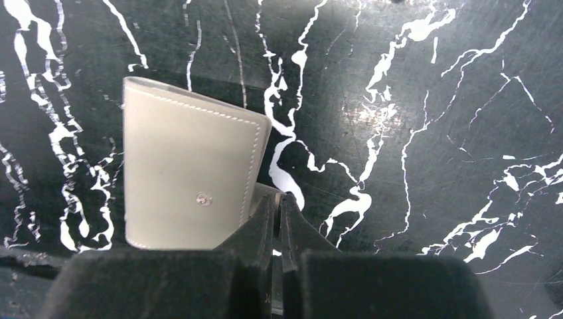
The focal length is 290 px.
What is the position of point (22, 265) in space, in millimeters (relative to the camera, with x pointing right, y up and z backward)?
(-213, -84, -234)

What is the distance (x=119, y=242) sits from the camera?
207 mm

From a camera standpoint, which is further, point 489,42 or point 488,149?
point 488,149

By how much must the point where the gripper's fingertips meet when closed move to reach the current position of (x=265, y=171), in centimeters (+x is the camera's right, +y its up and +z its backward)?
(-0.8, 1.3, -2.2)

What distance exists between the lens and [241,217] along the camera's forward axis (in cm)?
15.6

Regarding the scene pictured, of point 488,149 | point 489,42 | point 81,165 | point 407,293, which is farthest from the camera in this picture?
point 81,165

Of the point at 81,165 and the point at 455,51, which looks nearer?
the point at 455,51

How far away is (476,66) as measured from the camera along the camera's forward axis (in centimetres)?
13.6

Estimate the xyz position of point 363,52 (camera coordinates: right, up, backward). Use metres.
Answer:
(0.039, 0.053, -0.138)

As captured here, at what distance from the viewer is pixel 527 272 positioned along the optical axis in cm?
18.9

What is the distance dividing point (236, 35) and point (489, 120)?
0.135 metres

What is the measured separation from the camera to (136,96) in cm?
13.6

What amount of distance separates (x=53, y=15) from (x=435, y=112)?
19.9cm

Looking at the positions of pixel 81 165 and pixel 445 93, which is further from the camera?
pixel 81 165

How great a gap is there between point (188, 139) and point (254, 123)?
35mm

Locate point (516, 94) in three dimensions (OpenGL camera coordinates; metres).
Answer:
(0.116, 0.033, -0.140)

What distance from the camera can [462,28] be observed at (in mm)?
130

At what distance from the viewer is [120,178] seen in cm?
18.2

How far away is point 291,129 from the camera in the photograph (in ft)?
0.519

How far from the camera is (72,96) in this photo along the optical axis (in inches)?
6.29

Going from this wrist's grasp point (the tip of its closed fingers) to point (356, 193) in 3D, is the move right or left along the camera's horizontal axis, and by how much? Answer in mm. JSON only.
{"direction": "right", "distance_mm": 47}

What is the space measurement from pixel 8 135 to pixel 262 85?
0.161 meters

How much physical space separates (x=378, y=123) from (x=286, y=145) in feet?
0.167

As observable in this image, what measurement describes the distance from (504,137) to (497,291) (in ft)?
0.387

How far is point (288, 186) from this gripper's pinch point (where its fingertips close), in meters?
0.026

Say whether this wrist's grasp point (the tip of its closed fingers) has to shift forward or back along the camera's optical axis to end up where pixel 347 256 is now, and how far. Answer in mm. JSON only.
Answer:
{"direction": "back", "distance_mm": 115}

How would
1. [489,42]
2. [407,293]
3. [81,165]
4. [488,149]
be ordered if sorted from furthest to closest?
[81,165] → [488,149] → [489,42] → [407,293]
